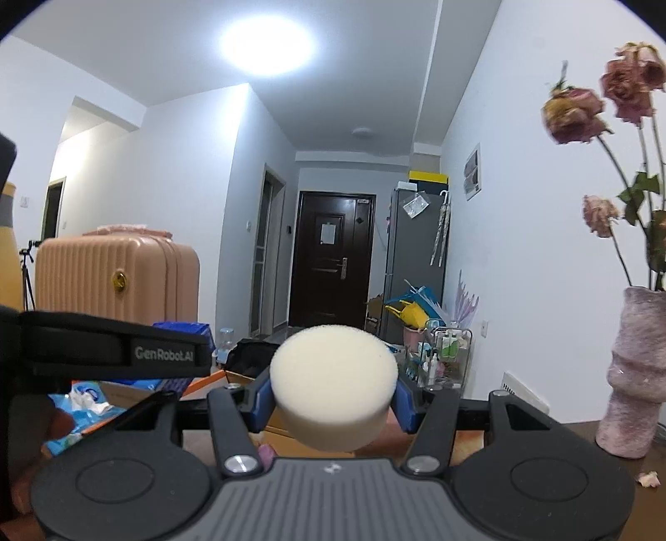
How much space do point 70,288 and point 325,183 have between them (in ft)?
14.73

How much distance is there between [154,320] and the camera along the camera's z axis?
34.4 cm

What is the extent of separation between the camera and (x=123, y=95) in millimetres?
2179

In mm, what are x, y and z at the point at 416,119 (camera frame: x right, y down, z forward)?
(905, -1981, 2888)

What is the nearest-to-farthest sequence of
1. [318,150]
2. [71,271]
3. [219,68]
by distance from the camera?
[71,271], [219,68], [318,150]

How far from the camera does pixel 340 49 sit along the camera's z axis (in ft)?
6.06

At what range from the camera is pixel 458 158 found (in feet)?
7.67

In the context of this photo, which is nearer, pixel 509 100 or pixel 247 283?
pixel 509 100

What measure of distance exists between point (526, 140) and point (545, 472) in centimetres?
149.4

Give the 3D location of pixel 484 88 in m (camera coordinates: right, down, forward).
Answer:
(0.986, -1.387, 1.497)

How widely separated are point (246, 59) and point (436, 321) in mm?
2650

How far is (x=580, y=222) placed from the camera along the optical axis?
2.337 ft

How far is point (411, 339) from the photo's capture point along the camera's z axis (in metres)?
2.49

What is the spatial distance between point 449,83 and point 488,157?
3.070ft

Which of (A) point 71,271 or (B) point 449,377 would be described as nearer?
(A) point 71,271

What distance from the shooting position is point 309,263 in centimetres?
463.9

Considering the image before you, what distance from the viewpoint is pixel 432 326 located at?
6.822 ft

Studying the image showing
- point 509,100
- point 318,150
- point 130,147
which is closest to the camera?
point 509,100

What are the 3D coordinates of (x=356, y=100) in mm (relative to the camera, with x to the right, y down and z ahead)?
(234, -2051, 2693)

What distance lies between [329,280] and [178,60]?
3.55 metres

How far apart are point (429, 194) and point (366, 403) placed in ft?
9.62

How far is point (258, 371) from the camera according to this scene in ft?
3.85
